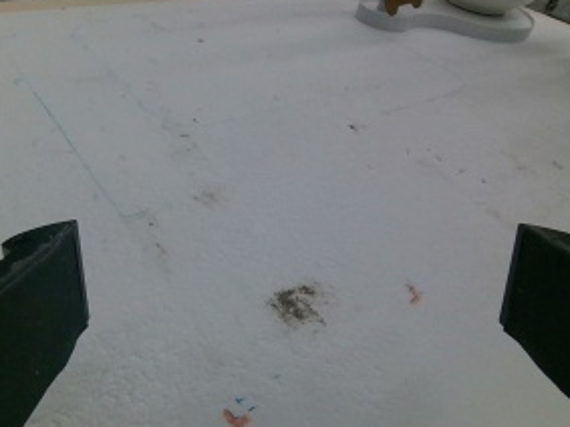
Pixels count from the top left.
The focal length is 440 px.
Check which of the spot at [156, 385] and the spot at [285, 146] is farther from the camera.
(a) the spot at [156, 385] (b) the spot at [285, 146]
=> b
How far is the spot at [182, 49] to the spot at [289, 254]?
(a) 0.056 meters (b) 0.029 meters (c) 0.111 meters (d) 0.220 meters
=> d
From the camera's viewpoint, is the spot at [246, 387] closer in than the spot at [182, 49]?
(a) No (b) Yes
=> b
